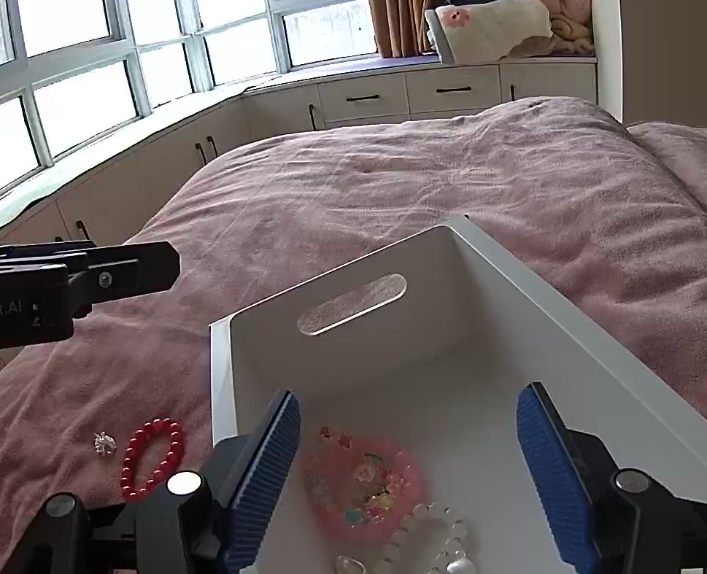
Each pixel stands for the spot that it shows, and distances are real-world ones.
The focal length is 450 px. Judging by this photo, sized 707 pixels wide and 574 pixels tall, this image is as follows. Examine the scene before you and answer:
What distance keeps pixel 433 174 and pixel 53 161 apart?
167.0cm

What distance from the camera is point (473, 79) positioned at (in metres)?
1.50

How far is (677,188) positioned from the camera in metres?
0.37

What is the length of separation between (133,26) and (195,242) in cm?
201.8

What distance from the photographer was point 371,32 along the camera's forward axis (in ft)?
6.74

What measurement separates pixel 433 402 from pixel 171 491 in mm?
248

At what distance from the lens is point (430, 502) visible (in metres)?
0.24

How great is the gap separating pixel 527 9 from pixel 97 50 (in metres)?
1.83

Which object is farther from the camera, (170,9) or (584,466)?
(170,9)

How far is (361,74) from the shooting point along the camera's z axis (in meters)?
1.60

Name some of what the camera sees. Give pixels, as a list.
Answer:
- white tray (352,319)
- pink bracelet (363,483)
- red bead bracelet (152,456)
- white bead bracelet (429,559)

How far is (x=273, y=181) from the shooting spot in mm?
700

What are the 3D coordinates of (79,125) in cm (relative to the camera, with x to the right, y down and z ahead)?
(-124.8, -70.1, 164.4)

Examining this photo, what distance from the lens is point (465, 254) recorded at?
0.28 metres

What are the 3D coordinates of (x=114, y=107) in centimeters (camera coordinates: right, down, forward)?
(-119.0, -84.8, 183.5)

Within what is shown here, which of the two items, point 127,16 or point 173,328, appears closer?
point 173,328

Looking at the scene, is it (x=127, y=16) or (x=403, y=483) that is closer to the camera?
(x=403, y=483)

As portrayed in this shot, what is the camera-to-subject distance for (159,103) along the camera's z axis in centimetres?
214.2
